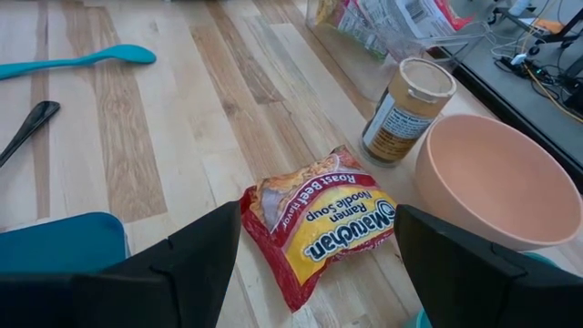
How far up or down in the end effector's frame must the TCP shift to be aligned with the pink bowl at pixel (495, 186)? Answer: Down: 8.3 centimetres.
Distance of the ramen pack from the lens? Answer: 23.7 centimetres.
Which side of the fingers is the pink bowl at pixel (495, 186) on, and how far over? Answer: Right: 21.9 centimetres.
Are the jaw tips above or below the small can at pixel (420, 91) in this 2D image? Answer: Below.
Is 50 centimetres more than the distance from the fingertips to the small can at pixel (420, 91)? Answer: Yes.
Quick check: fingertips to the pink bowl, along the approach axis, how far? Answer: 20.7 centimetres.
